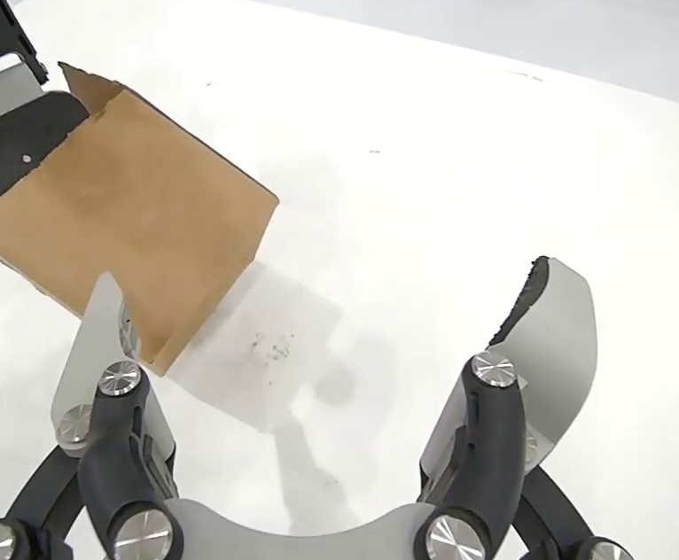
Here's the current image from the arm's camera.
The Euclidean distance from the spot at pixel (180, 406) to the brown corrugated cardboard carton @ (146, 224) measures 123 mm.
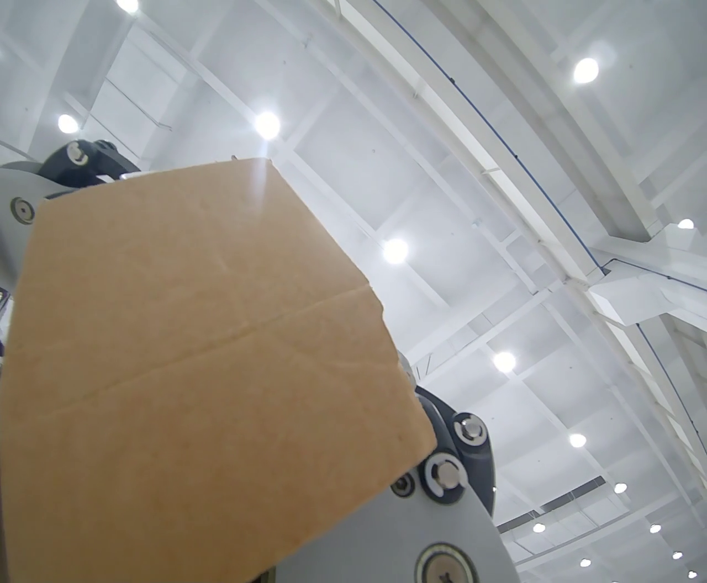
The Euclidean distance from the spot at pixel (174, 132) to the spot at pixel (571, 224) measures 9279 mm.
